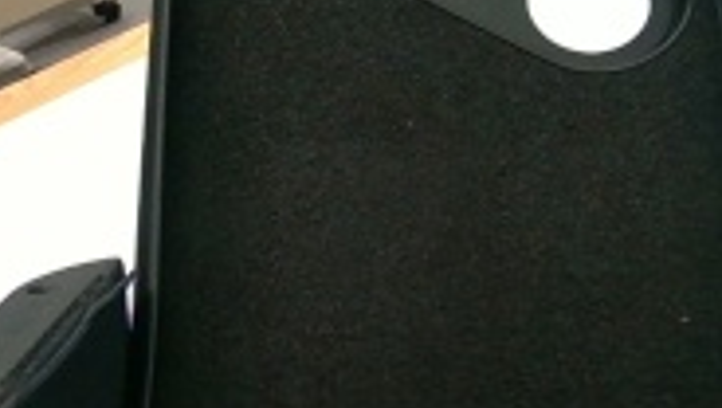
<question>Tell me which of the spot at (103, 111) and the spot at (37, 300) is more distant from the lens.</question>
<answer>spot at (103, 111)</answer>
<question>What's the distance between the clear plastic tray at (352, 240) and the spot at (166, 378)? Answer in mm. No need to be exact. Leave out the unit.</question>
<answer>not in frame</answer>
